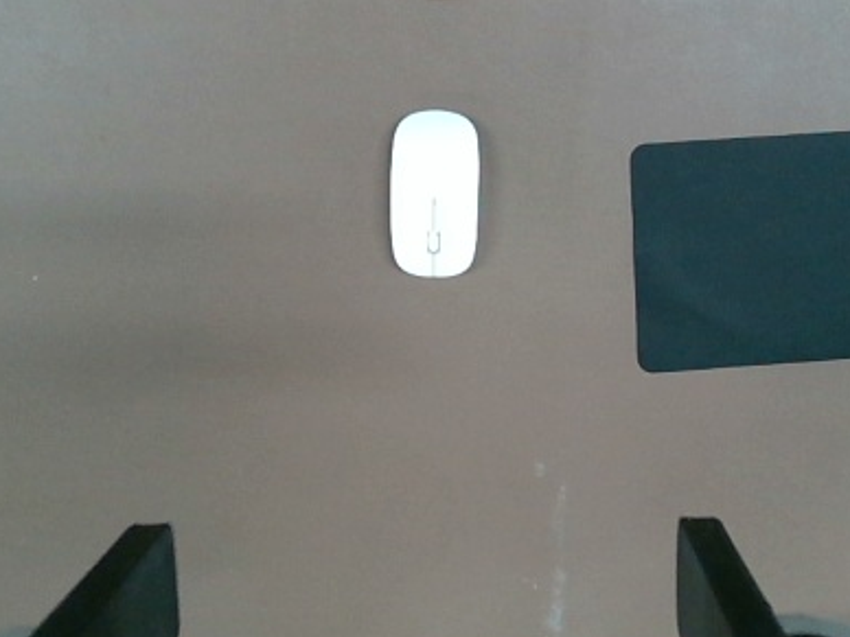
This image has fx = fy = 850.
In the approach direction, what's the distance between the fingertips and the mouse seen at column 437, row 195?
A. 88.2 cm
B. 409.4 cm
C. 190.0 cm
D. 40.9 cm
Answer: D.
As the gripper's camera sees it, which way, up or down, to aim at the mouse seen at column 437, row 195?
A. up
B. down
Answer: A.
